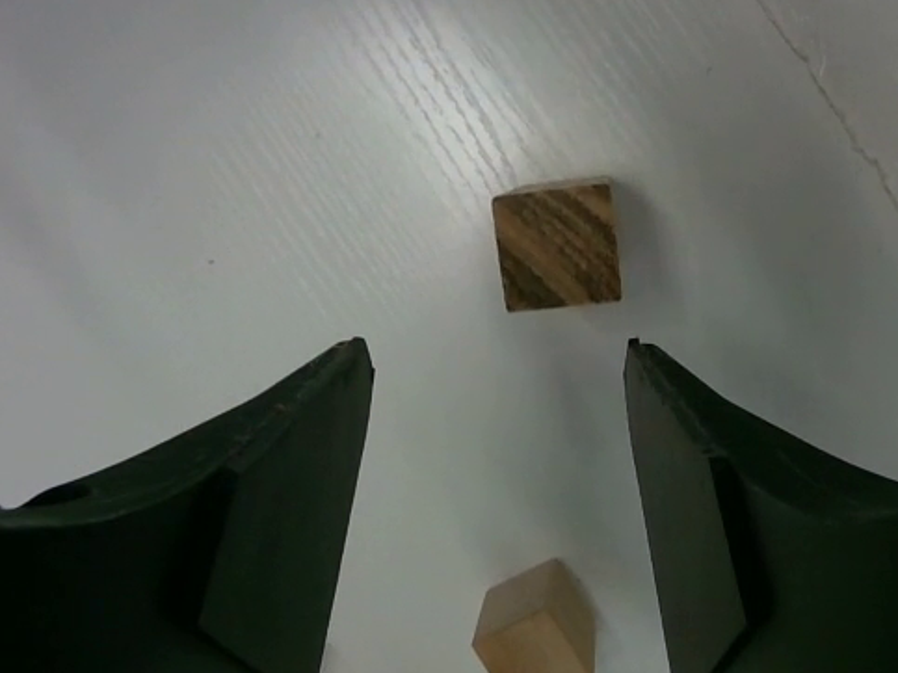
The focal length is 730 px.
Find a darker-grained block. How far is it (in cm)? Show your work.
Pixel: (558, 246)
Edges: (551, 183), (563, 307)
Span in the image = √((563 - 551)² + (307 - 183)²) = 125 px
Physical span ≈ 3.1 cm
Distance from the camera = focal length · physical span / span in the image = 730 · 3.1 / 125 = 18.1 cm
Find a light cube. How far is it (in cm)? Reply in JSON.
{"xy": [534, 634], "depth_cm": 23.0}
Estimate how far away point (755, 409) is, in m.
0.24
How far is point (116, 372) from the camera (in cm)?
26.4
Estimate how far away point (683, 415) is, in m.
0.10
